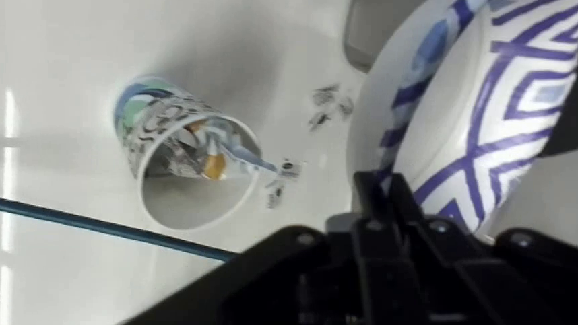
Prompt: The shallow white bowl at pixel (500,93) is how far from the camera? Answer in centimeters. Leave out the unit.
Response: 20.5

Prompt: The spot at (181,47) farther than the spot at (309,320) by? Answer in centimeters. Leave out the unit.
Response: 27.4

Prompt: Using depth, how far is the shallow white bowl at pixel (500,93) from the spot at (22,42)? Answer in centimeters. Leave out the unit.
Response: 30.3

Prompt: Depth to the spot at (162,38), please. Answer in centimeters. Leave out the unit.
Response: 38.5

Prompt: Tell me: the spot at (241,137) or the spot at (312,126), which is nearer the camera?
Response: spot at (241,137)

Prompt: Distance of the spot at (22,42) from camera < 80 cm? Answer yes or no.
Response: Yes.

